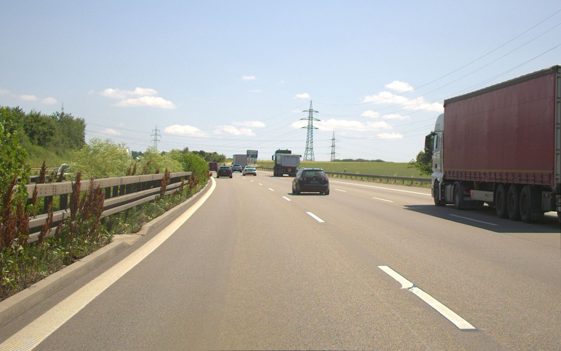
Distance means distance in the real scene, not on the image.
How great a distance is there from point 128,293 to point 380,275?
4.06 metres

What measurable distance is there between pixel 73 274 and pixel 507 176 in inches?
763

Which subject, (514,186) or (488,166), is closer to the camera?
(514,186)

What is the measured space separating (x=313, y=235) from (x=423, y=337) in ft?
43.9

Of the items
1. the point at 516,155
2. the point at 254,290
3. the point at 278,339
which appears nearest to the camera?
the point at 278,339

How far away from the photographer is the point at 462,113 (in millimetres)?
36198

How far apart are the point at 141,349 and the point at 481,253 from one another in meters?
11.1

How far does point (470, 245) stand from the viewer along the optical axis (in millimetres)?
20078

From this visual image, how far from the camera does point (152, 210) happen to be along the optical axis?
26.6 metres

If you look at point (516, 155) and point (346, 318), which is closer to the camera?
point (346, 318)

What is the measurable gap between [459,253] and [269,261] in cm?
395

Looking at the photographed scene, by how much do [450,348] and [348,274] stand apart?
6.04 meters

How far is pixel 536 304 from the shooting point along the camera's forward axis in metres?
11.6

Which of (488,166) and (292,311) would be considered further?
(488,166)

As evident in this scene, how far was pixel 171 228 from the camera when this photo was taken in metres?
25.0

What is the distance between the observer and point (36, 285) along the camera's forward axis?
37.5ft

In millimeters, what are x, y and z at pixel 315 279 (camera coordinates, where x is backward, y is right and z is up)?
(-13854, 505, -1480)

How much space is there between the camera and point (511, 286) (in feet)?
43.7

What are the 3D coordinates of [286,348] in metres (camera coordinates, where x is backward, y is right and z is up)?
(-8.58, 0.07, -1.50)

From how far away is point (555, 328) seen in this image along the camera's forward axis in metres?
9.82

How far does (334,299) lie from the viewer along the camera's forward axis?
11.7 meters

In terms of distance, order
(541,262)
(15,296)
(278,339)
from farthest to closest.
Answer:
(541,262)
(15,296)
(278,339)

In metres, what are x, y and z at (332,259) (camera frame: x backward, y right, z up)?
(-16.93, 0.91, -1.48)
